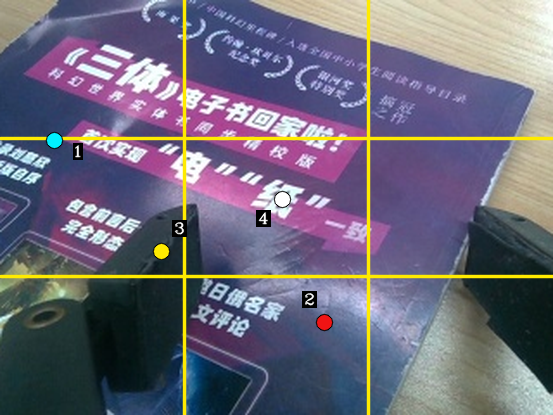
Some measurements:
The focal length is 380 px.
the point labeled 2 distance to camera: 93 mm
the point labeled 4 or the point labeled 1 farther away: the point labeled 1
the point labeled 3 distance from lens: 66 mm
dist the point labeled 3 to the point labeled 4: 53 mm
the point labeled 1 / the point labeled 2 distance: 113 mm
